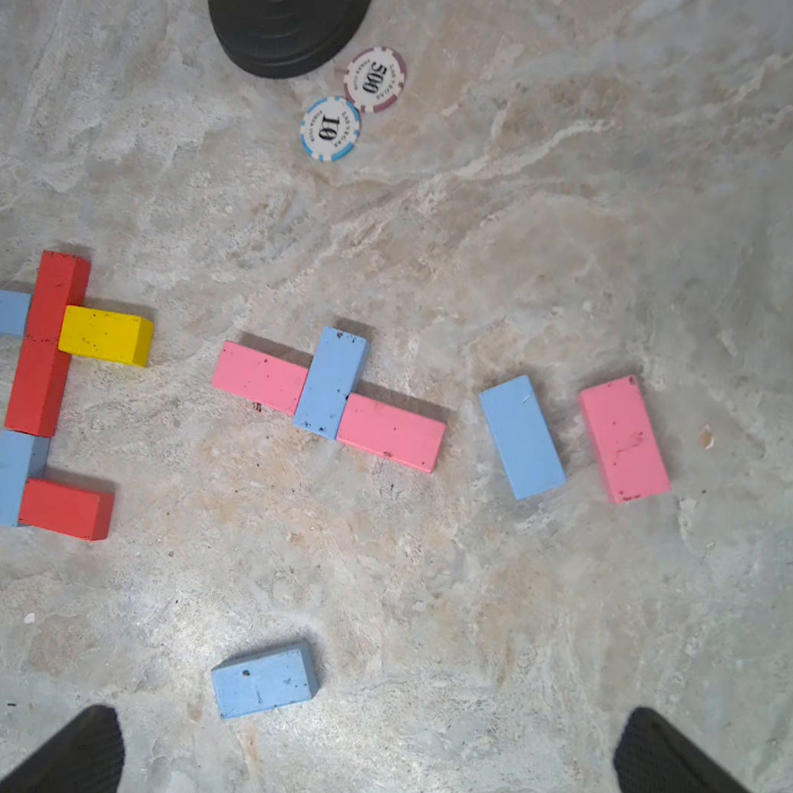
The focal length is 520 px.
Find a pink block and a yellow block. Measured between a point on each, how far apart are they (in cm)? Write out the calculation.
Pink block: at (634, 475), depth ~ 27.6 cm
Yellow block: at (102, 335), depth ~ 36.0 cm
Gap across the image ~ 33.7 cm
Depth gap = 36.0 - 27.6 = 8.4 cm
Straight-line distance = sqrt(gap across the image**2 + depth gap**2) = sqrt(33.7**2 + 8.4**2) = 34.7 cm
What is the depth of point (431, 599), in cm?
31.1
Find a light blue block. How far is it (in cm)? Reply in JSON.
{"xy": [337, 360], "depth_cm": 32.1}
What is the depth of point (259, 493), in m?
0.341
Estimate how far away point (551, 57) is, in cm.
32.1
